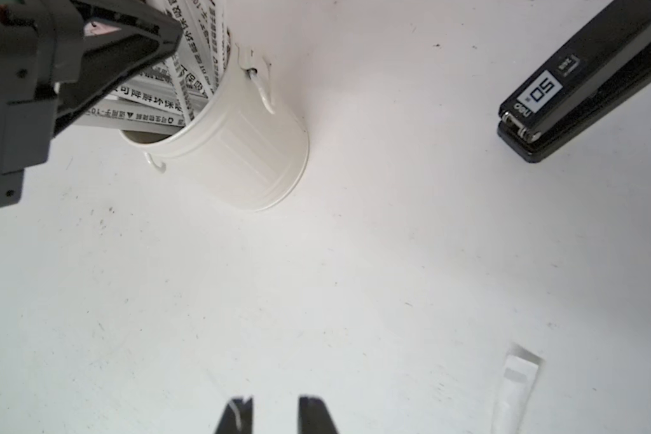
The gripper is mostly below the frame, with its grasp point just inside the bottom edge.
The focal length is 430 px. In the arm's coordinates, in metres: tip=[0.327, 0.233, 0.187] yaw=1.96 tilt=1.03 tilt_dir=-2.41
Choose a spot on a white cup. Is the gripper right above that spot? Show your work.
White cup: pixel (246, 150)
Where the gripper would land: (425, 419)
Error right in the image ≈ -0.074 m
Error up in the image ≈ 0.141 m
Image right, in the arm's axes = (cos(yaw), sin(yaw)) = (cos(1.96), sin(1.96)) = (-0.379, 0.925)
Image up, in the arm's axes = (-sin(yaw), cos(yaw)) = (-0.925, -0.379)
Move = error right · image right + error up · image up = -0.074 · (-0.379, 0.925) + 0.141 · (-0.925, -0.379) = (-0.102, -0.122) m
Goal = tip + move = (0.327, 0.233) + (-0.102, -0.122) = (0.225, 0.111) m
Length of the move = √((-0.102)² + (-0.122)²) = 0.159 m
Lined up (within 0.02 m)? 0.159 ≥ 0.02, so no
